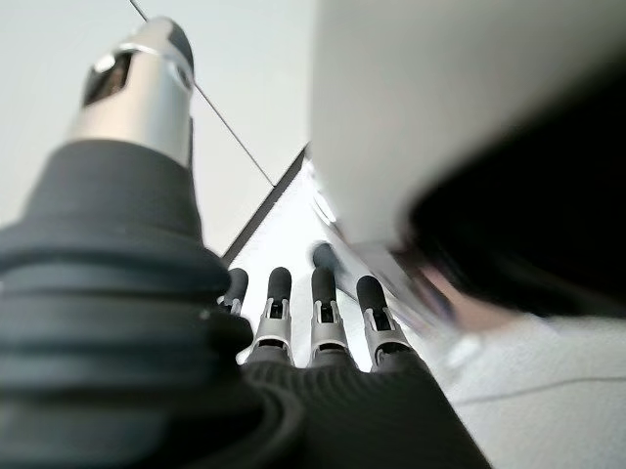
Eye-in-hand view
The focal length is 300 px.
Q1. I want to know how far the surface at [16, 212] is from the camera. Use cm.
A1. About 30.0 centimetres.

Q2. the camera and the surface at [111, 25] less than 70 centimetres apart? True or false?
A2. True.

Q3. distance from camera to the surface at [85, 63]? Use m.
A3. About 0.290 metres.

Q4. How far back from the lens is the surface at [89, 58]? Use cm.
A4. About 29.1 centimetres.

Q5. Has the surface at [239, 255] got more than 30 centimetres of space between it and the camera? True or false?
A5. True.

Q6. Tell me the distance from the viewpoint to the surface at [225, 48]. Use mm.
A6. About 400 millimetres.

